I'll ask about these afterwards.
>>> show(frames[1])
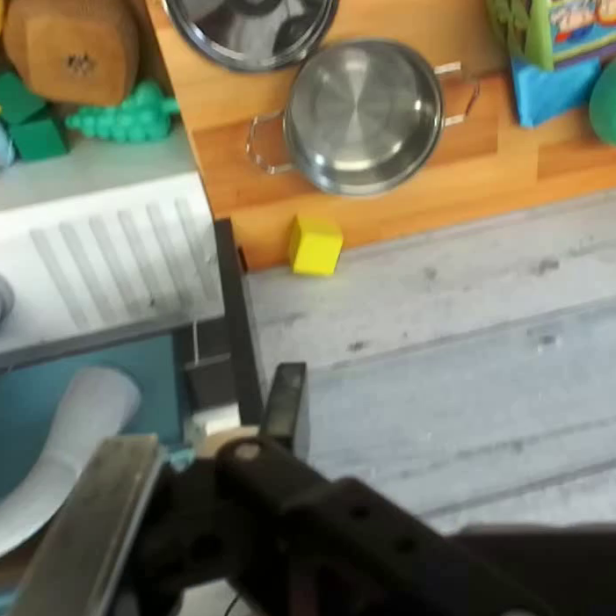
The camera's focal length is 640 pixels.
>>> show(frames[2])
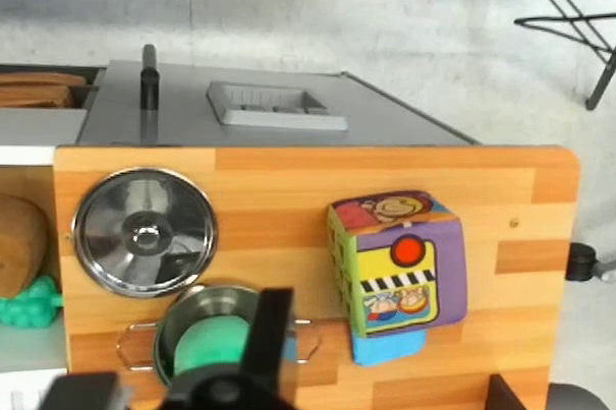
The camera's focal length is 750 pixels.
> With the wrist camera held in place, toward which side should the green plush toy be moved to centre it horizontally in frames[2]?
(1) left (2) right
2
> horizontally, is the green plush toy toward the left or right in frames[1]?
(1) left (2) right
1
